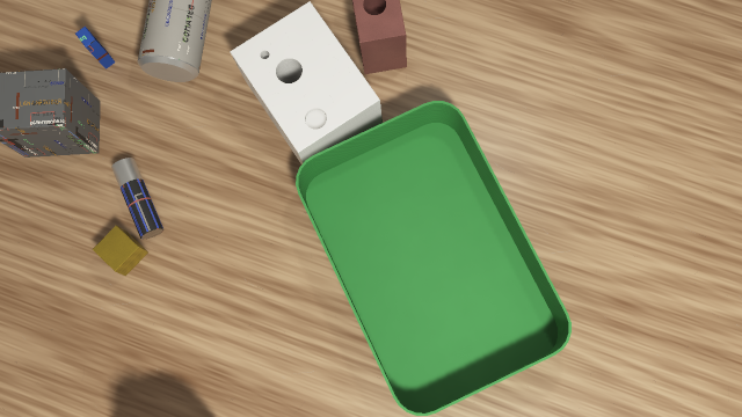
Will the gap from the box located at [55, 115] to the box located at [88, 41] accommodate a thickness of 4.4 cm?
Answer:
Nope.
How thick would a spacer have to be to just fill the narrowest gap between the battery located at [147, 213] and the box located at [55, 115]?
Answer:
~2.4 cm.
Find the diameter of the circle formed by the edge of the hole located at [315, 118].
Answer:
~1.8 cm.
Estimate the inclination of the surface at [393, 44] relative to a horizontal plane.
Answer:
~90°.
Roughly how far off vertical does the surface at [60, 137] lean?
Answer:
~0°.
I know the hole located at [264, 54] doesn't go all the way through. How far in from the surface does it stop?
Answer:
~1.1 cm.
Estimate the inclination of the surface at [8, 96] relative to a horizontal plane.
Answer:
~0°.
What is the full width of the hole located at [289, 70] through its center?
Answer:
~2.2 cm.
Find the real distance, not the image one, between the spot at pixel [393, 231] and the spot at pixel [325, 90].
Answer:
~13.3 cm.
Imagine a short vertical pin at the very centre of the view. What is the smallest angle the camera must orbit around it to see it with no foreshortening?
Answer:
~77°.
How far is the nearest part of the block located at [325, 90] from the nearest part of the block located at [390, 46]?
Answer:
~1.3 cm.
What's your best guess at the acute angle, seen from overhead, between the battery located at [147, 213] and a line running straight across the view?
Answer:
~65°.
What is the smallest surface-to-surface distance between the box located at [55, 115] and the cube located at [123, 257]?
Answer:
~7.7 cm.
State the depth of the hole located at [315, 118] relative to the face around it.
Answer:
~0.5 cm.
